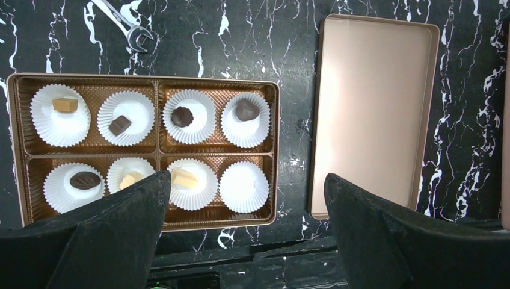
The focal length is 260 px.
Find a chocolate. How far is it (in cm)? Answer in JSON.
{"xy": [182, 116], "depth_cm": 36.0}
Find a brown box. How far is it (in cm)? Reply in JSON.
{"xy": [273, 150], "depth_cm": 36.3}
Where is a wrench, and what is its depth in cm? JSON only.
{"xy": [123, 21], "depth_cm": 34.9}
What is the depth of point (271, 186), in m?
0.375
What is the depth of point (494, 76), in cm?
46.2
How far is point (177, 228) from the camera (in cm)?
34.9
